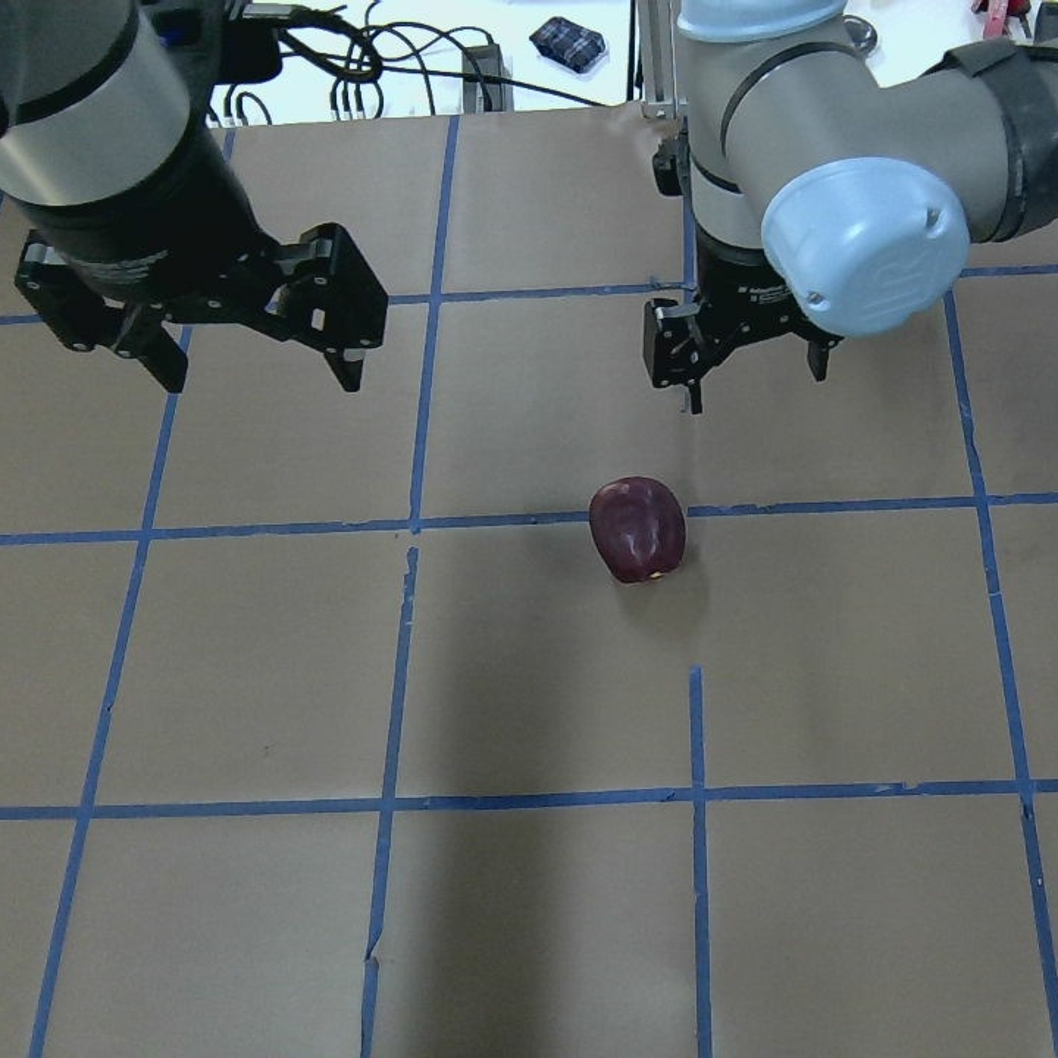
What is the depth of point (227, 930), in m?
0.765
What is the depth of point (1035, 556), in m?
0.853
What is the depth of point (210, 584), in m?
0.880
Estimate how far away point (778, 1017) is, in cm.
71.6
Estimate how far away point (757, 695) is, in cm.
81.6
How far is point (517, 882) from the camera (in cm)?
76.7
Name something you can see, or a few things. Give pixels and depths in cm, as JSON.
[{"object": "dark blue small pouch", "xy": [569, 44], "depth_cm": 120.9}]
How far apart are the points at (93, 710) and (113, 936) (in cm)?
18.1
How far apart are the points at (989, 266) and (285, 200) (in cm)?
70.7
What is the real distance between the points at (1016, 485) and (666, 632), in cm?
32.3
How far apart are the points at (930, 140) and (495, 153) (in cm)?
74.2
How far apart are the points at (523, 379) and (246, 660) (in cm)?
34.2
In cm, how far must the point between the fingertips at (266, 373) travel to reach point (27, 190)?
18.5
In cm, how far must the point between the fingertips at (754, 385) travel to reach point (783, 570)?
18.9
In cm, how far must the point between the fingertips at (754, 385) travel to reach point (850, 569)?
20.4
